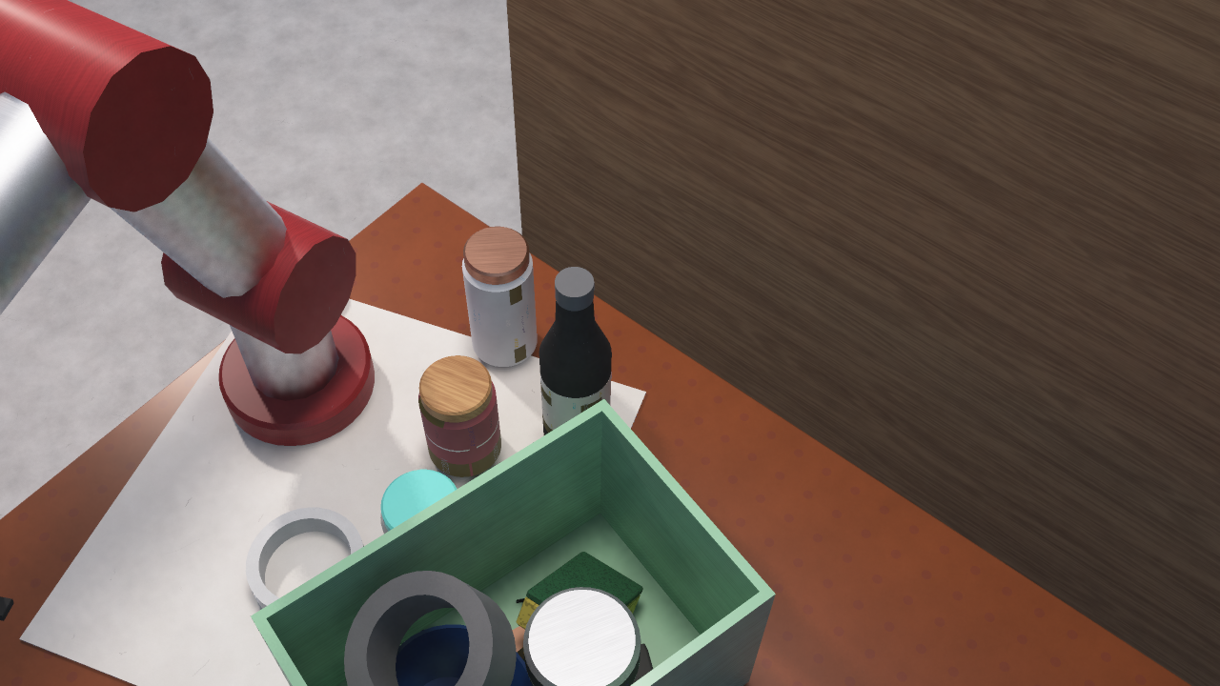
Prompt: If I'm looking through this camera, how far away is the bottle seen at (573, 353)? Use inches. Tell me briefly.
Response: That's 37.8 inches.

Prompt: Tell me how far it is between the can seen at (581, 640) and the jar seen at (459, 415). Use inches. Tell me briefly.
Response: Best guess: 8.9 inches.

Prompt: is the jar seen at (459, 415) nearer to camera compared to the can seen at (581, 640)
Return a boolean.
Response: False

Prompt: Please report the distance between the lens and pixel (71, 487). Use inches. Tell me briefly.
Response: Estimated at 42.2 inches.

Prompt: What's the distance to pixel (196, 351) from the camera position? Use inches. Tell me briefly.
Response: Pixel (196, 351) sits about 80.2 inches away.

